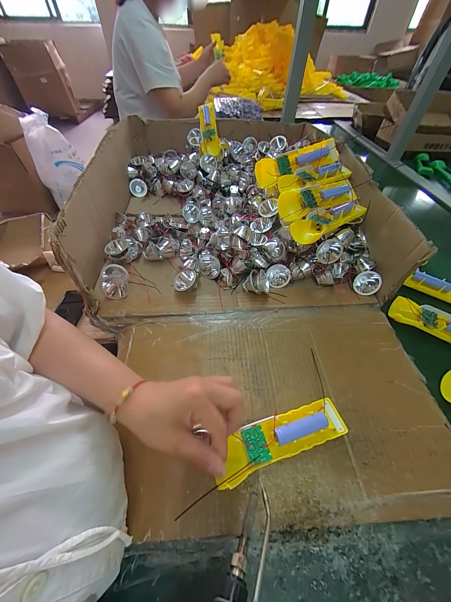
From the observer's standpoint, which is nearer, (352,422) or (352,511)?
(352,511)

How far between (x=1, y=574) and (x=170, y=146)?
28.67 inches

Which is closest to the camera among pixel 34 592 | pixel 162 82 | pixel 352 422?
pixel 34 592

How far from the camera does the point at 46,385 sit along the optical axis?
0.214 m

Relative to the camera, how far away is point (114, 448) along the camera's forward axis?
0.237 m

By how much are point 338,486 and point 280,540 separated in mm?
79

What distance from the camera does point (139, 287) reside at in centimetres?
38.6

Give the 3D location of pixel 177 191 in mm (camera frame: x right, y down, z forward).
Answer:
(-119, -273, 565)

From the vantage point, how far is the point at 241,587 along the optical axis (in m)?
0.158

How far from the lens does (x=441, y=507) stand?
0.227 meters

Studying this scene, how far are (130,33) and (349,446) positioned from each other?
862 millimetres

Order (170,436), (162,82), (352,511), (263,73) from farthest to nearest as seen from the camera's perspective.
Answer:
1. (263,73)
2. (162,82)
3. (352,511)
4. (170,436)

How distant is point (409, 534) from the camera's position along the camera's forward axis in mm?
223

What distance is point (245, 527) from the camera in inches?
7.42

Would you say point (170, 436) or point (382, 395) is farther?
point (382, 395)

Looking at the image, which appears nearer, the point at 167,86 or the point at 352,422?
the point at 352,422

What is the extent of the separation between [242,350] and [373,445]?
192 mm

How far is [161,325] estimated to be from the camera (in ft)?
1.217

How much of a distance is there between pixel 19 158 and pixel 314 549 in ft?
5.181

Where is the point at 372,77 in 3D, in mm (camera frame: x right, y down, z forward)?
(723, -1097, 1112)

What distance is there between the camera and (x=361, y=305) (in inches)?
15.10

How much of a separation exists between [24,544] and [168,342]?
0.236 meters

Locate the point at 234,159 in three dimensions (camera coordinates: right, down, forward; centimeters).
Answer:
(2.3, -36.4, 58.5)
